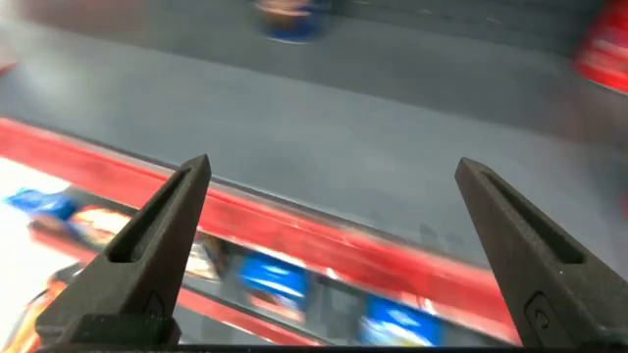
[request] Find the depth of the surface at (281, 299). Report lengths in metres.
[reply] Somewhere near 0.494 m.
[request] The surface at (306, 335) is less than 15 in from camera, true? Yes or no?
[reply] no
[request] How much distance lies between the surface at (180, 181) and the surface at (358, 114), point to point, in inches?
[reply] My estimate is 9.7 in.
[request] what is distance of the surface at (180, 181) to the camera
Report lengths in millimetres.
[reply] Its depth is about 107 mm.
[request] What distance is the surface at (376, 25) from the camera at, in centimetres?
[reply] Looks like 42.6 cm.
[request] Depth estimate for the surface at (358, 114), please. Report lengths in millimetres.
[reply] I'd say 325 mm.
